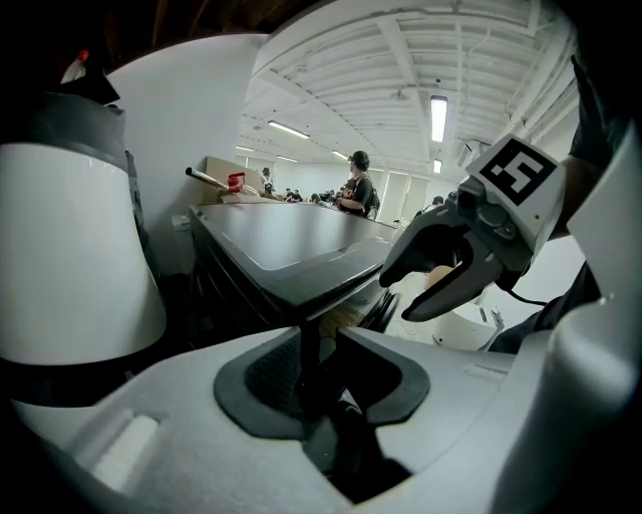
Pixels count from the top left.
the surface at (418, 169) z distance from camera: 4297 mm
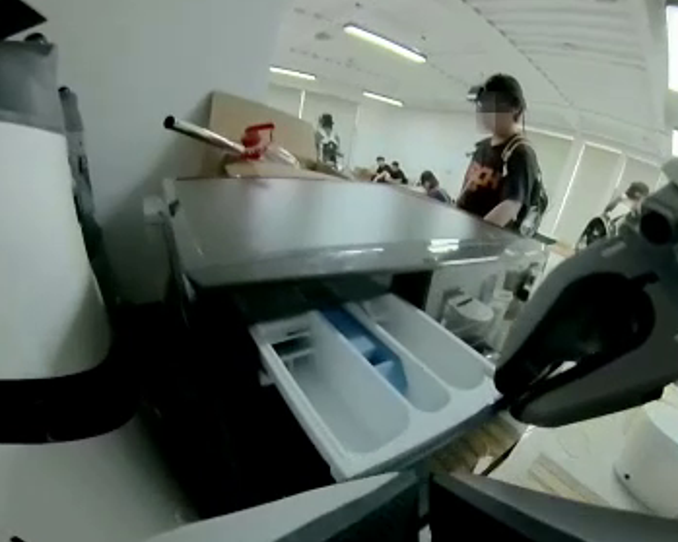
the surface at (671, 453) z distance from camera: 657 mm
